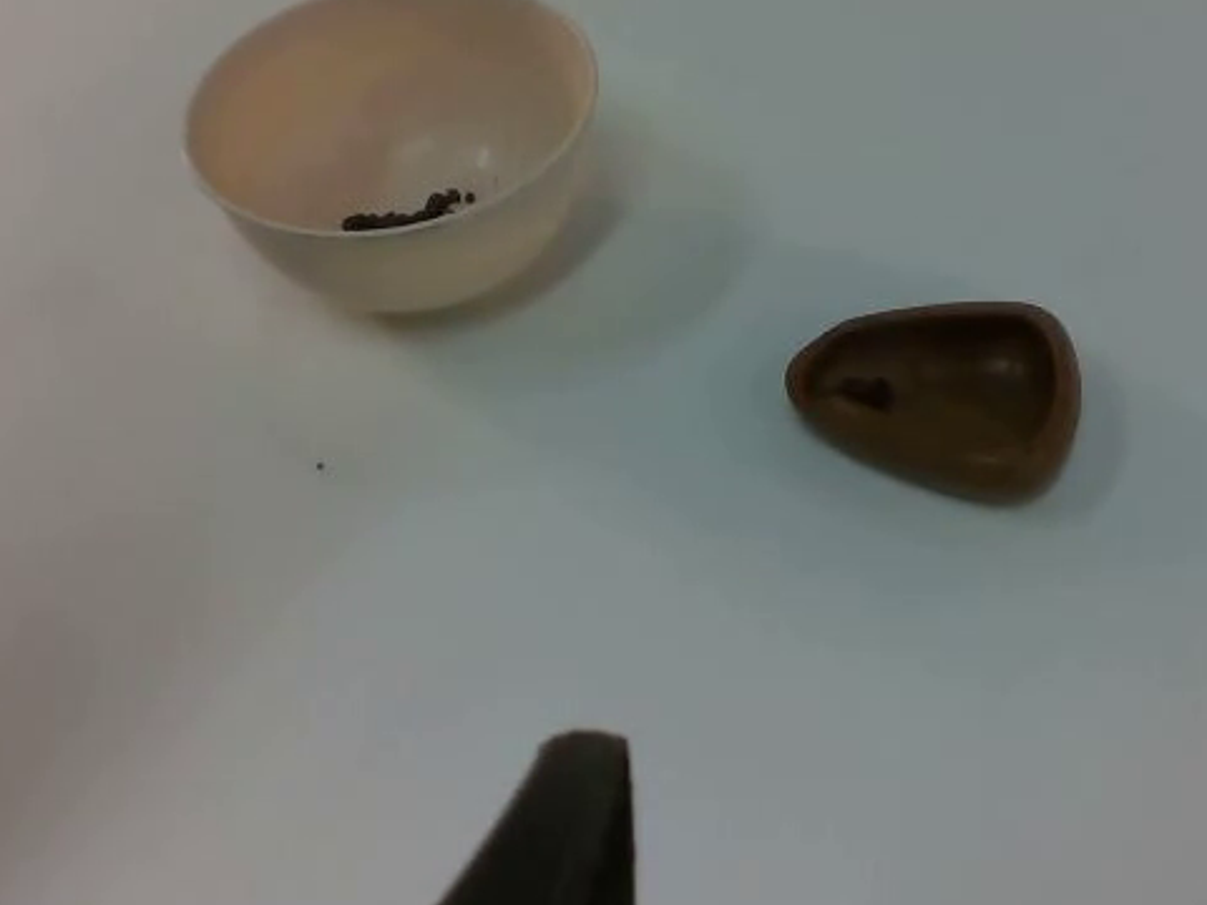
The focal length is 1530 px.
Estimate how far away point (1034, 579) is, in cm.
47.1
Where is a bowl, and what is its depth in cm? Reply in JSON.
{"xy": [393, 144], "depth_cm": 61.1}
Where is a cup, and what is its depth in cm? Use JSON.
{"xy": [939, 395], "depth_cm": 51.4}
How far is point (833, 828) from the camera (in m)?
0.421
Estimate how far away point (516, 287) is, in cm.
57.4
